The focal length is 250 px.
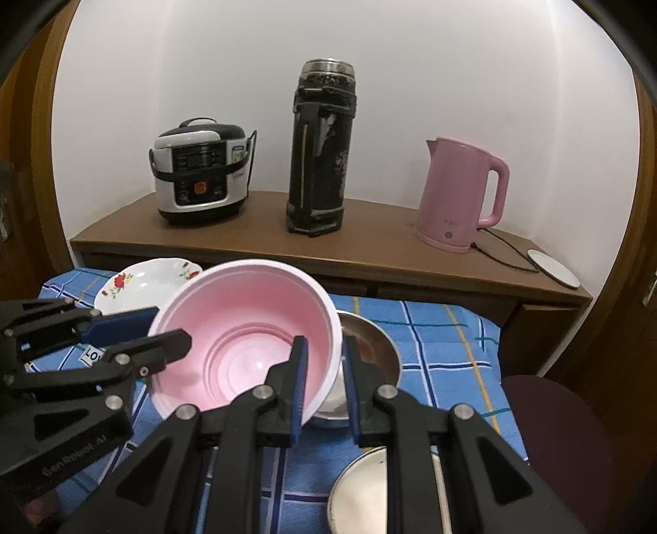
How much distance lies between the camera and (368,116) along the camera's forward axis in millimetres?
589

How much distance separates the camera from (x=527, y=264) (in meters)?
0.494

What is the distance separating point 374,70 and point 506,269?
62.4 centimetres

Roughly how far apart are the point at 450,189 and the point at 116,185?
879 millimetres

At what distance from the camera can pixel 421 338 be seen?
32.2 cm

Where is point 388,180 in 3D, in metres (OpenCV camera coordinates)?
(0.203, -0.302, 0.692)

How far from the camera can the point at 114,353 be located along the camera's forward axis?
82mm

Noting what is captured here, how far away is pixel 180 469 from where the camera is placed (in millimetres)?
43

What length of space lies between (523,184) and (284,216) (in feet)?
2.718

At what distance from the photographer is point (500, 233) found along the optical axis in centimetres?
69.0

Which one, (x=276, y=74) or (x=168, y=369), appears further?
(x=276, y=74)

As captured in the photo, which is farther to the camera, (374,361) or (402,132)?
(402,132)

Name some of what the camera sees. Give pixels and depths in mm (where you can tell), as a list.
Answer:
- steel plate (361, 497)
- steel bowl (378, 349): 244 mm

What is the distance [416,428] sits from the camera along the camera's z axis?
0.061 metres

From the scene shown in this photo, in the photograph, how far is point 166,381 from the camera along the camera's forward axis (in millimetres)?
120

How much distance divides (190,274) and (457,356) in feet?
1.316

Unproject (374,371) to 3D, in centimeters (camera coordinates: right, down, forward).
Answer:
(2.2, 3.6, 9.5)

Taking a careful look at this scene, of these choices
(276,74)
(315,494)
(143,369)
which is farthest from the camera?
(276,74)
